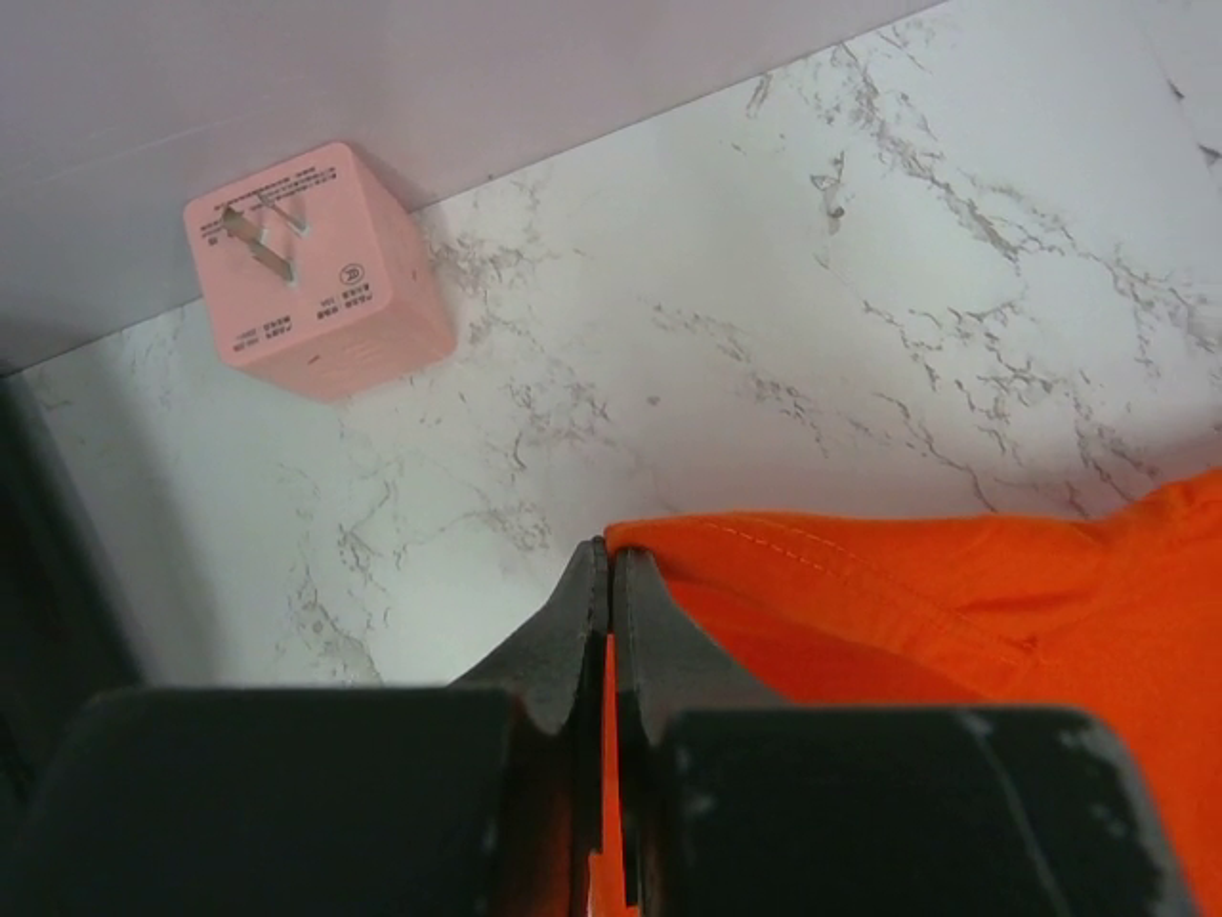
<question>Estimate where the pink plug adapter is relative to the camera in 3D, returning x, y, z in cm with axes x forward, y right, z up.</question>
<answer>(23.0, -9.6, 6.3)</answer>
